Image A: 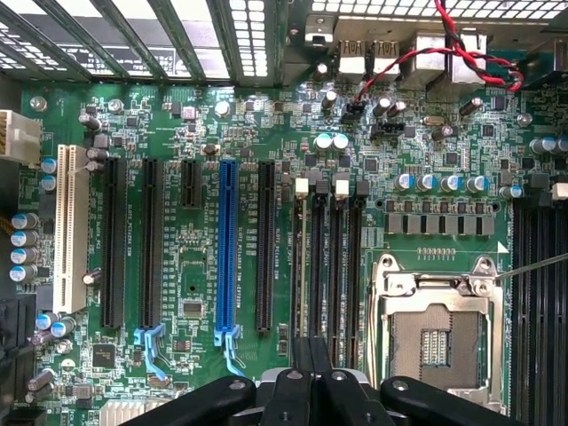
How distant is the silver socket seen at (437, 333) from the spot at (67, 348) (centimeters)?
Around 20.2 centimetres.
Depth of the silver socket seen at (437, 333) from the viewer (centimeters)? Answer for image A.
Around 19.3 centimetres.
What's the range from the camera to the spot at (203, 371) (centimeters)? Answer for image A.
Around 19.1 centimetres.
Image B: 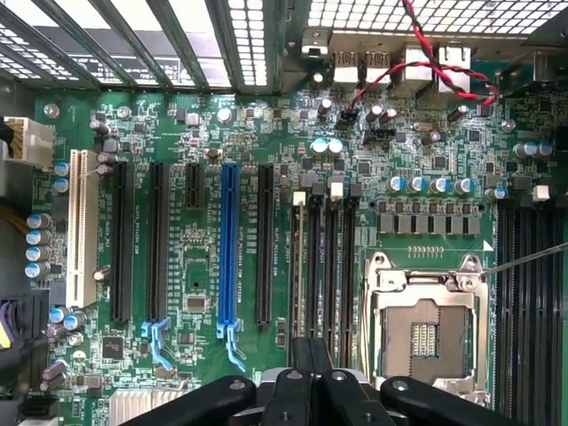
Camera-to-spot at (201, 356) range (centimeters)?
Around 20.3 centimetres.
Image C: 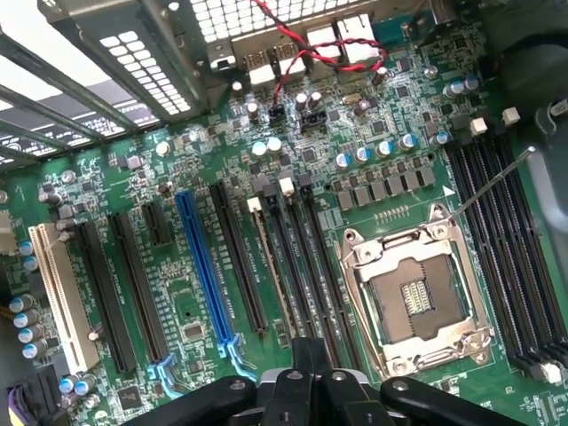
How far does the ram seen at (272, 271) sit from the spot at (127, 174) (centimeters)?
Around 10.5 centimetres.
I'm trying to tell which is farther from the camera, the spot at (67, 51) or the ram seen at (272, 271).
The ram seen at (272, 271).
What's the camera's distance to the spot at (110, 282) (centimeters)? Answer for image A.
Around 18.6 centimetres.
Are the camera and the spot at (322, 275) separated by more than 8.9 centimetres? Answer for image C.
Yes.
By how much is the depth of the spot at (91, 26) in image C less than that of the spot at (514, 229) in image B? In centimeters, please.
10.1 centimetres.
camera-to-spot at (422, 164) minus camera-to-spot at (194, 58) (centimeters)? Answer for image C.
Around 3.2 centimetres.
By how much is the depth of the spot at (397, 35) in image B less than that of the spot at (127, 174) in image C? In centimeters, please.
3.7 centimetres.
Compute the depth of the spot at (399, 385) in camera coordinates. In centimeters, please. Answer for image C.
Around 9.3 centimetres.
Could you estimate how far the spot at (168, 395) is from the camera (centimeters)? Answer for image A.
Around 18.9 centimetres.
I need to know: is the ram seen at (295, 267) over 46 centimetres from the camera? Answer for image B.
No.
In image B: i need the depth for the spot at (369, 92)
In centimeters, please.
Around 20.7 centimetres.
